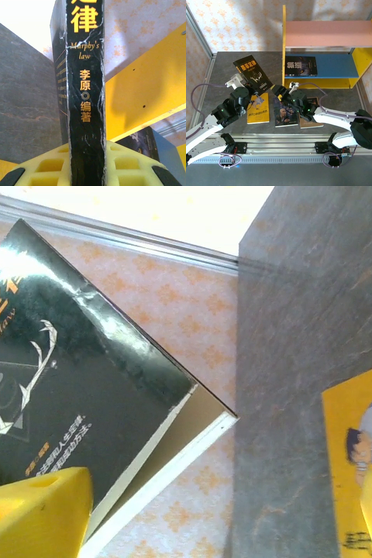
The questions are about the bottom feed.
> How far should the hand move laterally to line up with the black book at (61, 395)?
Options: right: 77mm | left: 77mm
left: 77mm
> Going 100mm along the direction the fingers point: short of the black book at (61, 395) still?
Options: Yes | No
No
